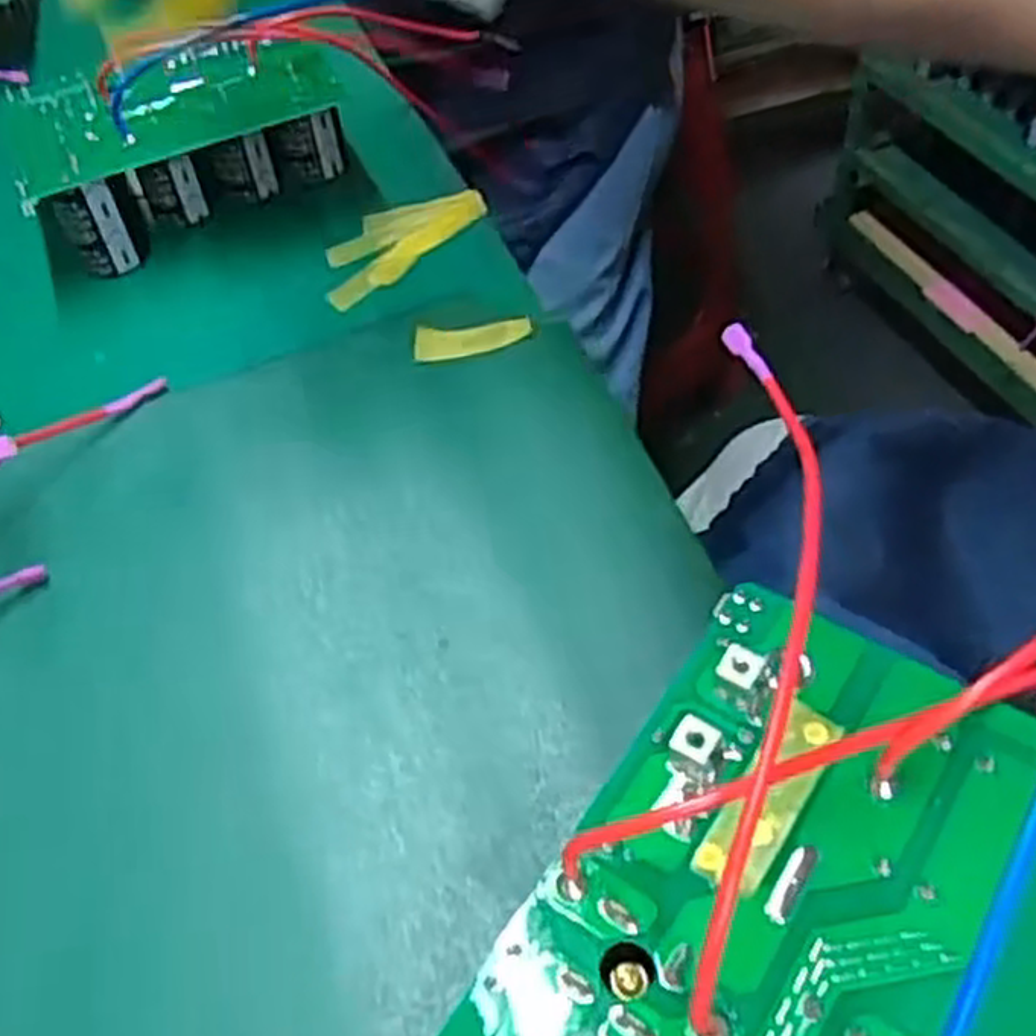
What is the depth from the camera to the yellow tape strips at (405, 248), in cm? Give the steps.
Opposite edges: (331, 305), (476, 194)
Actual span parallel to the image plane: about 8.8 cm
Span in pixels = sqrt((476 - 331)^2 + (305 - 194)^2) = 183 px
Focal length: about 1070 px
Distance = focal length * actual span / span in pixels = 1070 * 8.8 / 183 = 51.5 cm
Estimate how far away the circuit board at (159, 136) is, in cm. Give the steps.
Opposite edges: (11, 150), (347, 150)
Actual span parallel to the image plane: about 16.9 cm
Span in pixels = 347 - 11 = 336 px
Distance = focal length * actual span / span in pixels = 1070 * 16.9 / 336 = 53.8 cm
